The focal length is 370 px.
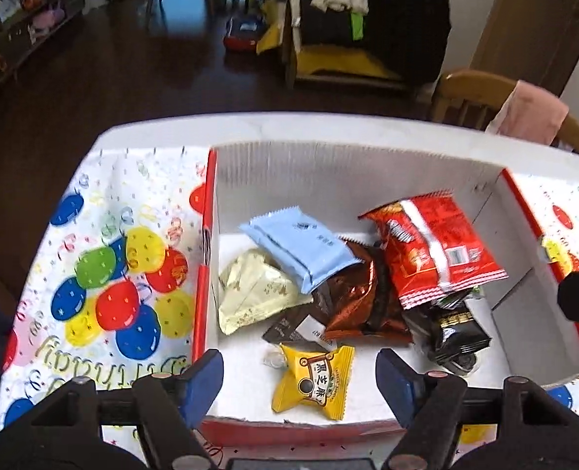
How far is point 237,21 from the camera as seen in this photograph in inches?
97.63

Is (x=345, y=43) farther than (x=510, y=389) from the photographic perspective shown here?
Yes

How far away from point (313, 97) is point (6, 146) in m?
1.75

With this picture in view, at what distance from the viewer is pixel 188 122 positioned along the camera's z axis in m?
0.49

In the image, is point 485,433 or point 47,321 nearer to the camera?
point 485,433

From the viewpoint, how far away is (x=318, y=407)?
0.26 metres

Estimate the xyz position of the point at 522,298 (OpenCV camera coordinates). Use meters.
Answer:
(0.210, 0.054, 0.282)

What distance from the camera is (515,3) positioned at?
1.57 meters

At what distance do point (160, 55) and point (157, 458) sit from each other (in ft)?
8.84

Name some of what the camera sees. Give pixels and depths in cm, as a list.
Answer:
- balloon-print tablecloth [107, 280]: 31.6 cm
- red bag [437, 248]: 26.7 cm
- light blue packet [299, 248]: 26.8 cm
- yellow packet [312, 380]: 24.6 cm

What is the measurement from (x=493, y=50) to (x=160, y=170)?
229.5cm

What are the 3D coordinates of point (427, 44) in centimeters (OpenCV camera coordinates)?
(71.2, -102.3, 166.0)

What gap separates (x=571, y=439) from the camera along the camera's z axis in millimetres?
50

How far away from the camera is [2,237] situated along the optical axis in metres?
1.20

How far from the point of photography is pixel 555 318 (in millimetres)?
236

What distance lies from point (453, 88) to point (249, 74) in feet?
5.34

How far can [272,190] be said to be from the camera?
327mm

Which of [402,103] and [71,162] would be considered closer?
[71,162]
